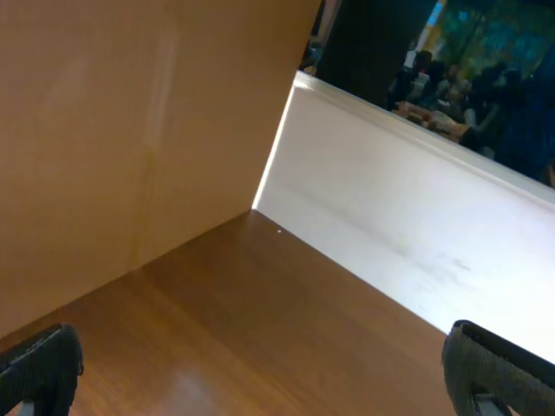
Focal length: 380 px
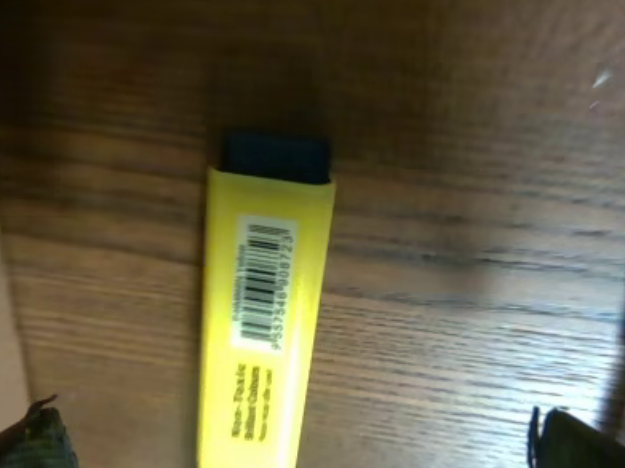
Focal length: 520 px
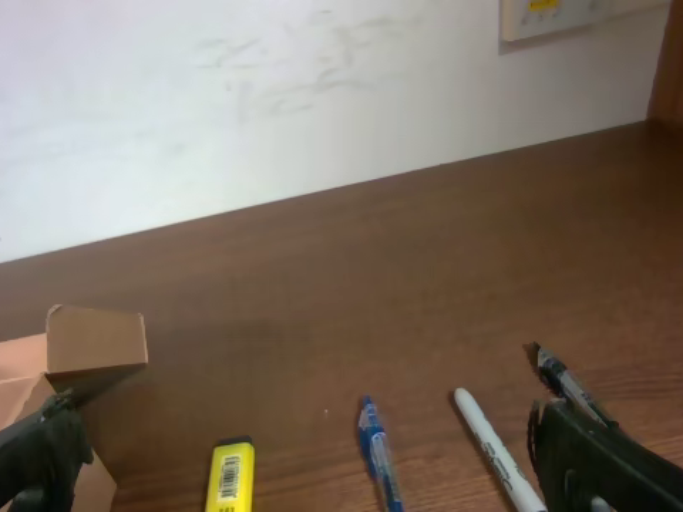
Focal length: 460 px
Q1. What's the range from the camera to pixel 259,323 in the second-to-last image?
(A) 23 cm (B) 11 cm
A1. (B)

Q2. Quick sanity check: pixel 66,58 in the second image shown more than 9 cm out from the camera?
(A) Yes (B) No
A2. (A)

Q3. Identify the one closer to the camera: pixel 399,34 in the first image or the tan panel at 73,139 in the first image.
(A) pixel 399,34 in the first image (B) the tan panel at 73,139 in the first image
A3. (B)

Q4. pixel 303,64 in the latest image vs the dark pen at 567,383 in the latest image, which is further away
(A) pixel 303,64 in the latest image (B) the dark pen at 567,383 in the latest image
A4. (A)

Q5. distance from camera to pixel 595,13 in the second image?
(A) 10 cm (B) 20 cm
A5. (A)

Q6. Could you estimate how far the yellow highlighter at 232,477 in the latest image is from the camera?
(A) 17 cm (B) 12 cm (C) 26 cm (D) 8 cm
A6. (C)

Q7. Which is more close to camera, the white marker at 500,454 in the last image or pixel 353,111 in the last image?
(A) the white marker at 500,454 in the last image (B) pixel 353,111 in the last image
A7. (A)

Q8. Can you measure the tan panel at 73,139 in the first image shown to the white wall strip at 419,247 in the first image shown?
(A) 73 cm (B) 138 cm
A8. (A)

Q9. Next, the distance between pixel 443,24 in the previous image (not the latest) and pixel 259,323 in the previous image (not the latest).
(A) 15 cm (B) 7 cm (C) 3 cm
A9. (B)

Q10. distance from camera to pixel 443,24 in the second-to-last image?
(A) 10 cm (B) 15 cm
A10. (A)

